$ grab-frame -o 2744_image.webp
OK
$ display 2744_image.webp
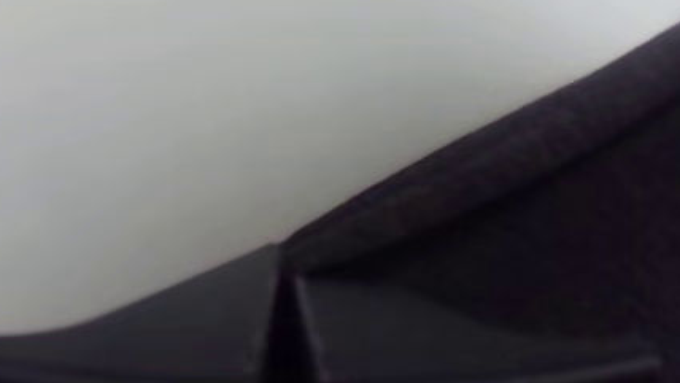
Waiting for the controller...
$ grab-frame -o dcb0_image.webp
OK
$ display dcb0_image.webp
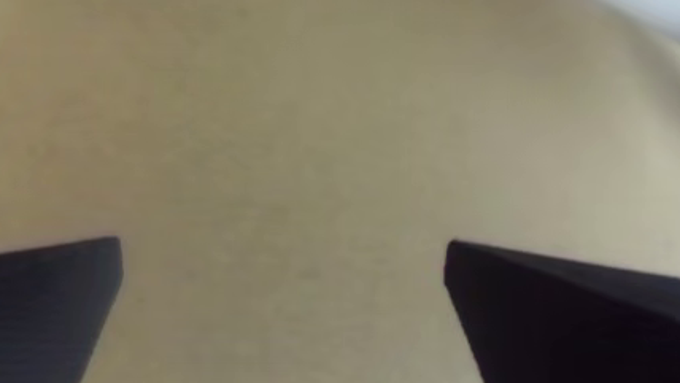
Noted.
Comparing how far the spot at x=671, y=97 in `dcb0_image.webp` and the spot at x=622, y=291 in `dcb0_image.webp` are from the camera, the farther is the spot at x=671, y=97 in `dcb0_image.webp`.
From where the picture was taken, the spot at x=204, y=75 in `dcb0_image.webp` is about thirty-two centimetres away.
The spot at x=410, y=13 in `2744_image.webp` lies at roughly twenty-four centimetres from the camera.
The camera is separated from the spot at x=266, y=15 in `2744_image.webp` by twenty-two centimetres.
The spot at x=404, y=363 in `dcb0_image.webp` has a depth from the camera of twenty-nine centimetres.
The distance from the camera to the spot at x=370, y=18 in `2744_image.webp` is twenty-three centimetres.
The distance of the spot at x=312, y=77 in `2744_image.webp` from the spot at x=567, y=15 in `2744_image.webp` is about fourteen centimetres.
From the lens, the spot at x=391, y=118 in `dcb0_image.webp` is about thirty-six centimetres away.
